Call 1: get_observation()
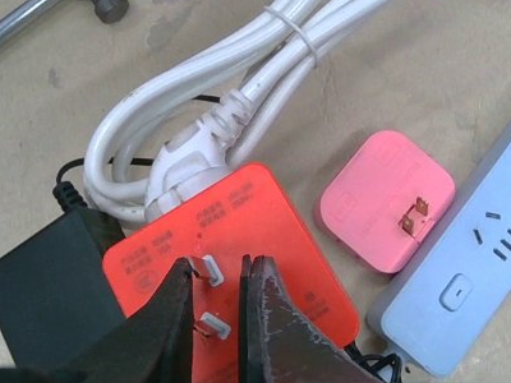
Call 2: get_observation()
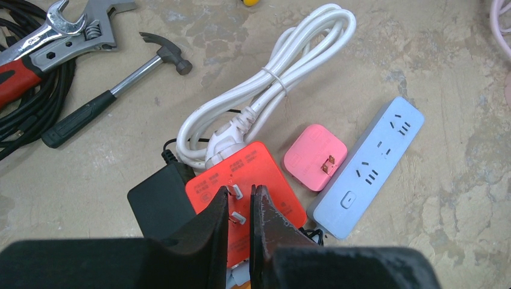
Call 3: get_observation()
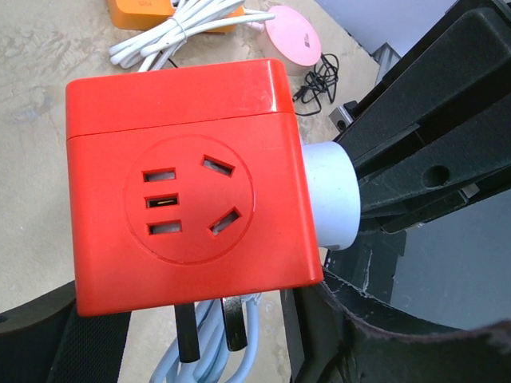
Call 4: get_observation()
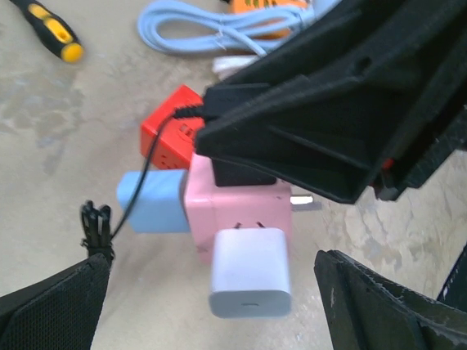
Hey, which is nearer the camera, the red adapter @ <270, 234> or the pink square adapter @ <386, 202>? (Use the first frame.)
It looks like the red adapter is nearer.

